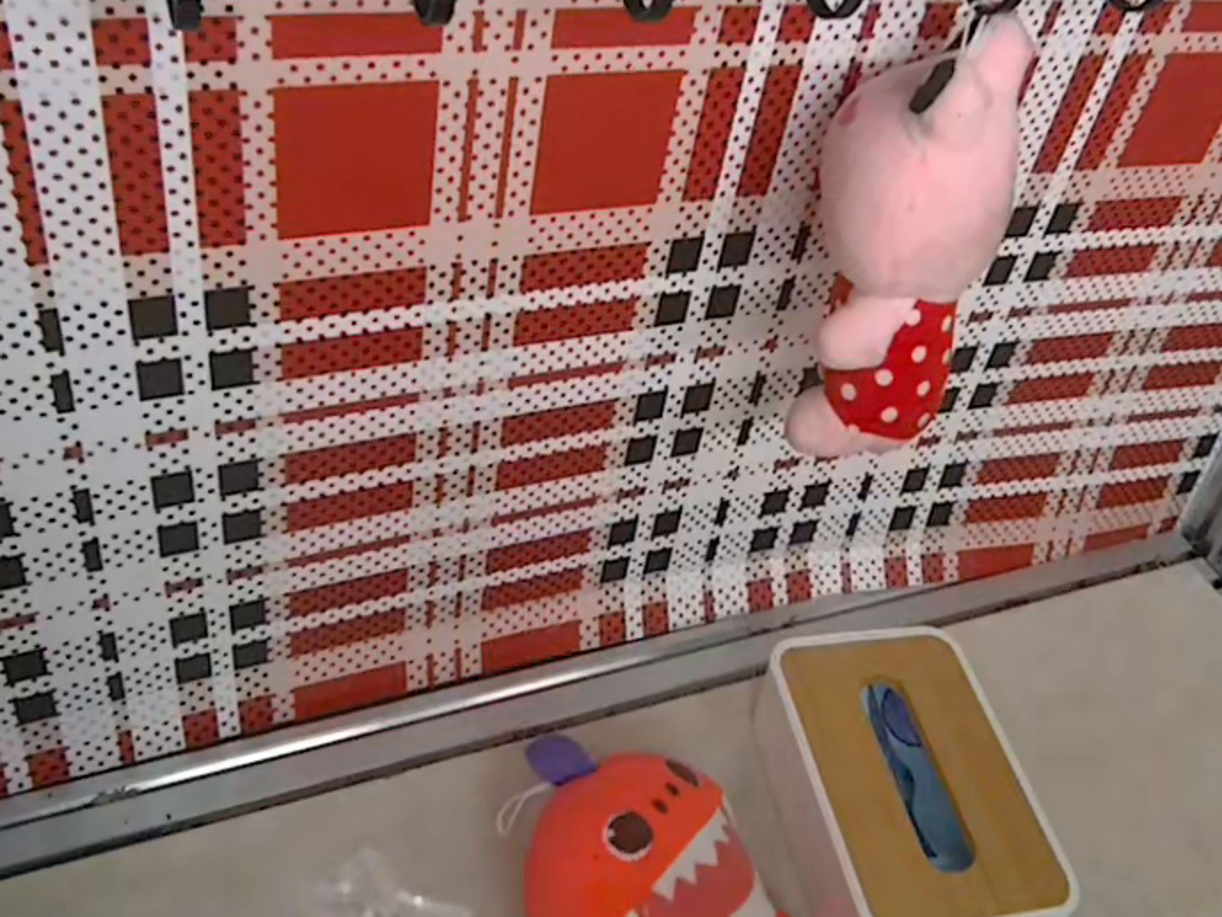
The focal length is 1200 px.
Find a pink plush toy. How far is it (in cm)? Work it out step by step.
Location: (913, 196)
Opposite edges: (885, 442), (932, 60)
Span in pixels = sqrt((932 - 885)**2 + (442 - 60)**2) = 385 px
Real span ~ 17.8 cm
Depth = focal length * real span / span in pixels = 1200 * 17.8 / 385 = 55.5 cm
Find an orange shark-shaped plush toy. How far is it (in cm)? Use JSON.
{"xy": [642, 869], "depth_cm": 55.6}
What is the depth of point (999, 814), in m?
0.651
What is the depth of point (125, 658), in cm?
64.6
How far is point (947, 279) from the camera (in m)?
0.549
